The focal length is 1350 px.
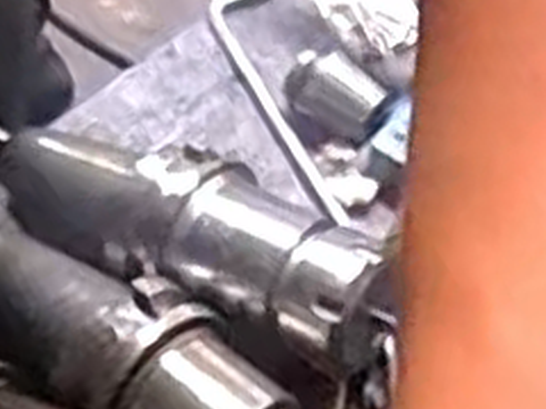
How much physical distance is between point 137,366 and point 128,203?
7.3 cm

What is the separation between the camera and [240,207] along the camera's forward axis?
48.7 cm

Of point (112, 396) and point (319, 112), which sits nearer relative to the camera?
point (112, 396)

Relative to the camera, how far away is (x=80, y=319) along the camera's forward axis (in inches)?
18.67

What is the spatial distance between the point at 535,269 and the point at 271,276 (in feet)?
0.884

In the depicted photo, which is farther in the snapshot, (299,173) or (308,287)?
(299,173)

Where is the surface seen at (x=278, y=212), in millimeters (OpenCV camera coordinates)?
(2, 3, 486)

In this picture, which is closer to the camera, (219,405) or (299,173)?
(219,405)

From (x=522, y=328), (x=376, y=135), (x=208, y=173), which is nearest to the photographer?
(x=522, y=328)

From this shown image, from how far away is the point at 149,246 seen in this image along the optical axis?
489 millimetres

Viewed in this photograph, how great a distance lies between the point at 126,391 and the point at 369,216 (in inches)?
5.79

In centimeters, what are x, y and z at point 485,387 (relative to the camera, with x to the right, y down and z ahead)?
(3.3, 2.8, 20.7)

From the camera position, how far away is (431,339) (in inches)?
8.60

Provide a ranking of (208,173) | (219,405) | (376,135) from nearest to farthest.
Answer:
1. (219,405)
2. (208,173)
3. (376,135)

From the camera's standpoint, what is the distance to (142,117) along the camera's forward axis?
58.0cm

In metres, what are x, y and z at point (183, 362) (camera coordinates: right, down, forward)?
(-0.030, 0.052, 0.454)

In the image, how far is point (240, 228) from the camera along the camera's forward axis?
48.4 centimetres

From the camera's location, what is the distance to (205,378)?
45.0 centimetres

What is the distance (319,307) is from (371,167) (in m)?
0.117

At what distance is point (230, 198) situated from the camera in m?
0.490

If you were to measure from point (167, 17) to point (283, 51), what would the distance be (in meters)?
1.175

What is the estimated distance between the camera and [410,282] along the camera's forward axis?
22.6 centimetres
